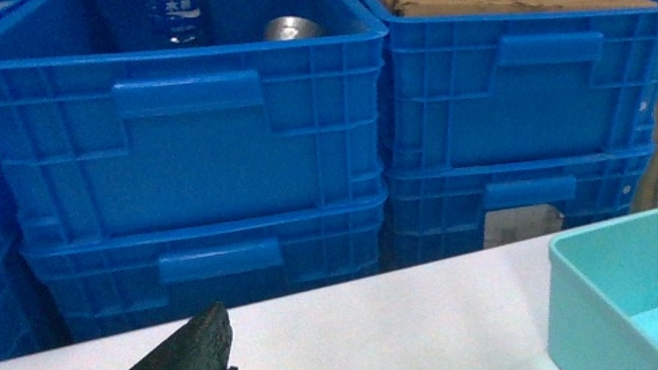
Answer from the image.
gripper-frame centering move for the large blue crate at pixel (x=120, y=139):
Left by 229 mm, down by 112 mm
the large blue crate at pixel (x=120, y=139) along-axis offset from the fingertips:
305 mm
